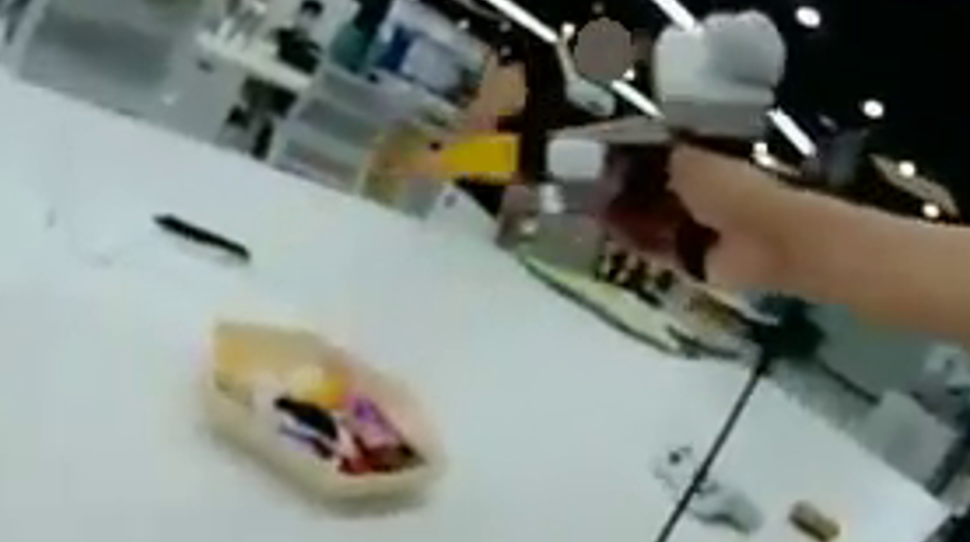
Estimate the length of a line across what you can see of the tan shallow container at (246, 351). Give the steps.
Real size ≈ 19.1 cm
Opposite edges: (212, 357), (431, 481)
Size in the image = sqrt((431 - 212)^2 + (481 - 357)^2) = 252 px
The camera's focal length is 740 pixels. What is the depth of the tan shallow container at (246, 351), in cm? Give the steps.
Distance from the camera = focal length * real size / size in the image = 740 * 19.1 / 252 = 56.1 cm
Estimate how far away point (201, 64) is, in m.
2.923
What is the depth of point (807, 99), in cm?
500.1
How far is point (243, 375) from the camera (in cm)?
53.9
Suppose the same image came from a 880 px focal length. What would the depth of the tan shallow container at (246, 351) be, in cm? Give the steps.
Distance from the camera = focal length * real size / size in the image = 880 * 19.1 / 252 = 66.7 cm
